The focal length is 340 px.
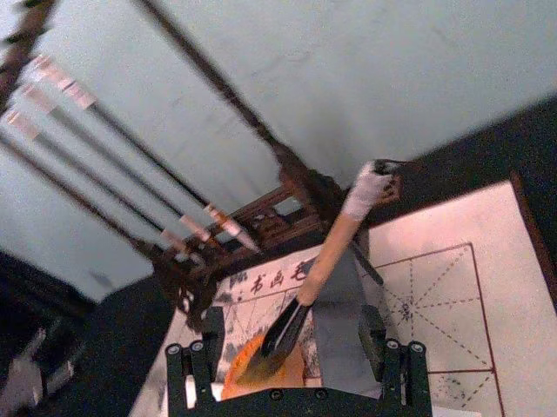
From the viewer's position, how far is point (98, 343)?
28.68 inches

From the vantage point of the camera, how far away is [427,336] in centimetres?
24.6

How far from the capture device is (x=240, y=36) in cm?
34.7

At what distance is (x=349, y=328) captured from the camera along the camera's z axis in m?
0.22

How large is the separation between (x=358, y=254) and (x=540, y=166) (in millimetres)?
164

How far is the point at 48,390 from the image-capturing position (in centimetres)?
39.1

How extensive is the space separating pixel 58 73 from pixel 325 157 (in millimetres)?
290

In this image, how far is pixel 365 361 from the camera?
201mm

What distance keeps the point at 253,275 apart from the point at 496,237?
0.963ft

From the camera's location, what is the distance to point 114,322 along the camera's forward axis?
743 millimetres

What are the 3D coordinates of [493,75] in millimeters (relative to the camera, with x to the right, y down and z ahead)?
(204, -126, 318)

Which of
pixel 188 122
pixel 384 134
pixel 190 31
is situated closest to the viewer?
pixel 190 31

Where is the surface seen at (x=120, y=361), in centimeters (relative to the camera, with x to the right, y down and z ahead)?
(-27.0, 26.6, 58.9)

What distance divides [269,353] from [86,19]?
0.40 metres

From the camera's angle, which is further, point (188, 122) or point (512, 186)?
point (188, 122)

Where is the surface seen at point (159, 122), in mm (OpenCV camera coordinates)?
(-155, -116, 454)

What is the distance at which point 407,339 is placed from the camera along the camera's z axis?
0.26 m

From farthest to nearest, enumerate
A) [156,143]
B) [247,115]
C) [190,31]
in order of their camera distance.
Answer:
[156,143], [190,31], [247,115]

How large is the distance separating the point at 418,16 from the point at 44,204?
71.3 centimetres

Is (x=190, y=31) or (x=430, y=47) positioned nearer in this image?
(x=430, y=47)

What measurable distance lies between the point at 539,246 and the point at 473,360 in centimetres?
9.0

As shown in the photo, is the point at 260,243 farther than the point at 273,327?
Yes

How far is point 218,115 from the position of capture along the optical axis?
425 mm
